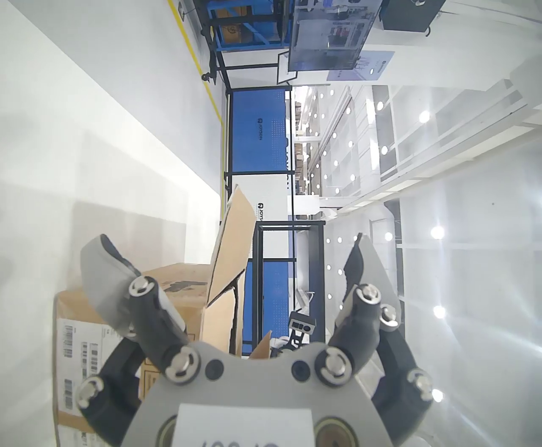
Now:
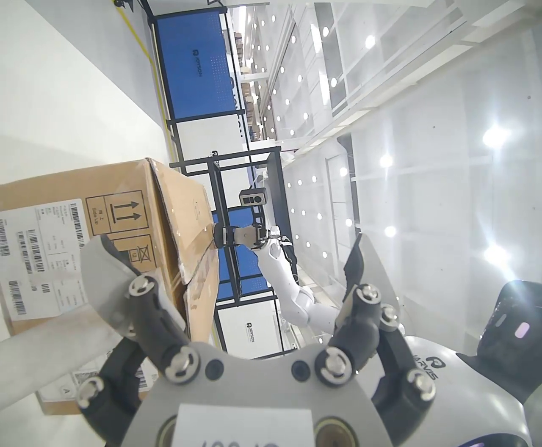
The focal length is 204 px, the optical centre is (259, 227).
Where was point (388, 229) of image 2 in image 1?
[436, 309]
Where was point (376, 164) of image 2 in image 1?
[425, 234]
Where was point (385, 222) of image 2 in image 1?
[433, 298]
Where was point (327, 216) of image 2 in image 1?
hidden
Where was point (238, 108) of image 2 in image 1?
[288, 168]
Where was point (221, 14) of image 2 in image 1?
[286, 91]
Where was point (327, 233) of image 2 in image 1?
hidden
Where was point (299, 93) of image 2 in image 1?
[348, 157]
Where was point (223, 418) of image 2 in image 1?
on the gripper
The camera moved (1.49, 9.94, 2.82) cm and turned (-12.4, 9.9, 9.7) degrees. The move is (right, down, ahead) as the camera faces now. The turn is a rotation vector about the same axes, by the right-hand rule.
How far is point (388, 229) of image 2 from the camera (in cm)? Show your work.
In image 1: (436, 309)
Lens distortion: too large to triangulate
Depth ≈ 429.9 cm
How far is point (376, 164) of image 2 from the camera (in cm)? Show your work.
In image 1: (425, 234)
Lens distortion: too large to triangulate
Depth ≈ 427.0 cm
